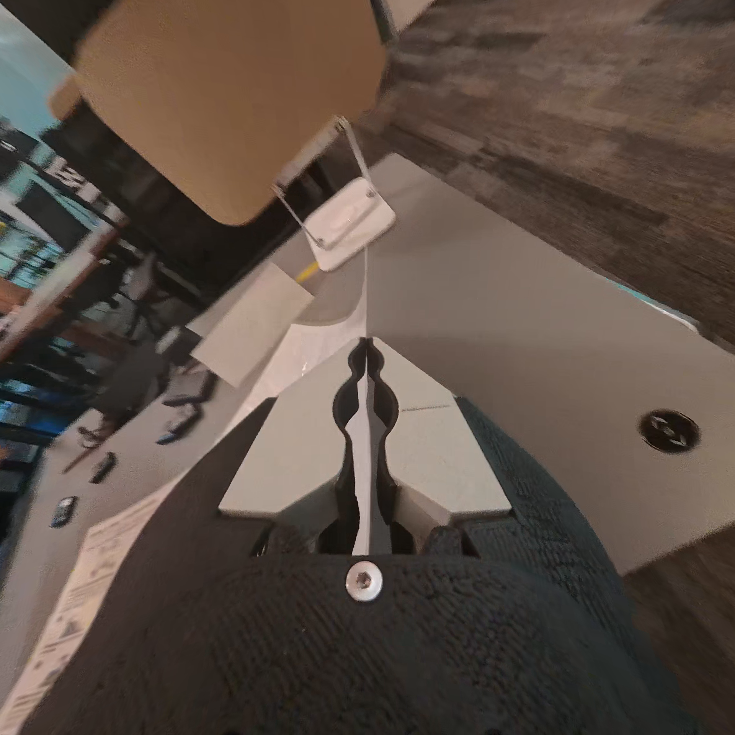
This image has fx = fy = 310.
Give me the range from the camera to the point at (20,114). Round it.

254 cm

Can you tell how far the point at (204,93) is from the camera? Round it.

36 cm

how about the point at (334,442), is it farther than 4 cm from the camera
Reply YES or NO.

YES

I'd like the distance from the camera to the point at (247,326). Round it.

55 cm

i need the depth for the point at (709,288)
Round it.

85 cm

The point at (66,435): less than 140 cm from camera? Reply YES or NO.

YES

